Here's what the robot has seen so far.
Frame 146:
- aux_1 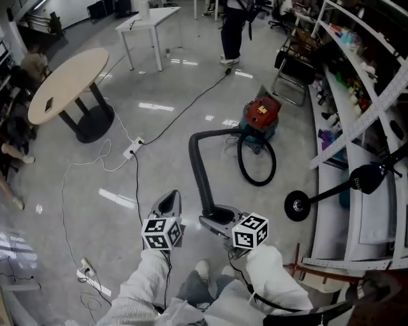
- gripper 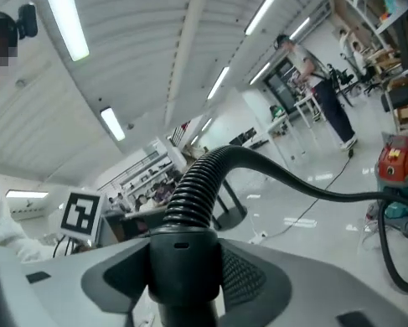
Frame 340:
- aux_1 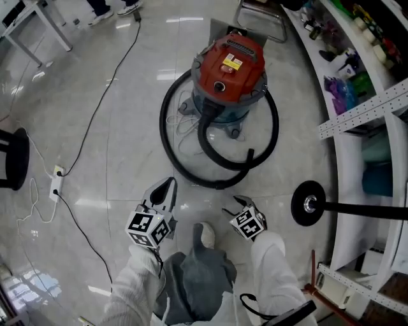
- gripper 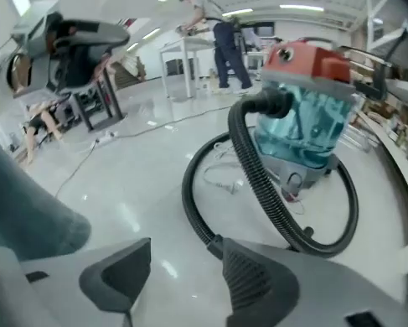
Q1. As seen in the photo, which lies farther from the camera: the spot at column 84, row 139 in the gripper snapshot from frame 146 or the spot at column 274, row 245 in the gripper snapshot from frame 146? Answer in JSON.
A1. {"answer": "spot at column 84, row 139 in the gripper snapshot from frame 146"}

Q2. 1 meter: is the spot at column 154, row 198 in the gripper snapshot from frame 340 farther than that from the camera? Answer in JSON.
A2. {"answer": false}

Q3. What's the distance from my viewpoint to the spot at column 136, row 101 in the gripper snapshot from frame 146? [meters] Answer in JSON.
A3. {"answer_m": 2.62}

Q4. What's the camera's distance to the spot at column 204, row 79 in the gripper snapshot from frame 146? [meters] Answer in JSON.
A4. {"answer_m": 3.68}

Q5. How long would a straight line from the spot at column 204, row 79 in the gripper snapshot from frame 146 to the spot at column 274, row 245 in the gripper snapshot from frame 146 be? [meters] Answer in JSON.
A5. {"answer_m": 4.33}

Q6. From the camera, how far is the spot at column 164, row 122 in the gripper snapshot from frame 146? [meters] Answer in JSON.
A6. {"answer_m": 4.56}

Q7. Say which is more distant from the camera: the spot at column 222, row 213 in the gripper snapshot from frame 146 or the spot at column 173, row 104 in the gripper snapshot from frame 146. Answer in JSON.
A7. {"answer": "spot at column 173, row 104 in the gripper snapshot from frame 146"}

